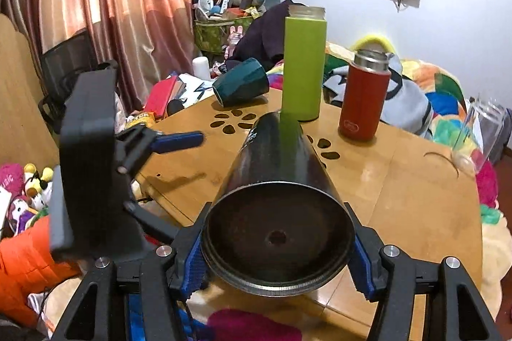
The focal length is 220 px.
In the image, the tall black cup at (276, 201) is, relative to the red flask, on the left.
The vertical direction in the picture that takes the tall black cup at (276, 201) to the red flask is up.
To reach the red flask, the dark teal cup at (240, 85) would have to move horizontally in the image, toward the right.
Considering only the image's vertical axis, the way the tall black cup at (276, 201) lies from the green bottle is down.
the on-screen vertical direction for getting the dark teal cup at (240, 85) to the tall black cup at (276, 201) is down
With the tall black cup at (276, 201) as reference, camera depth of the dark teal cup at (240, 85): farther.
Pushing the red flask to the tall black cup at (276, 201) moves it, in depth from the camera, closer
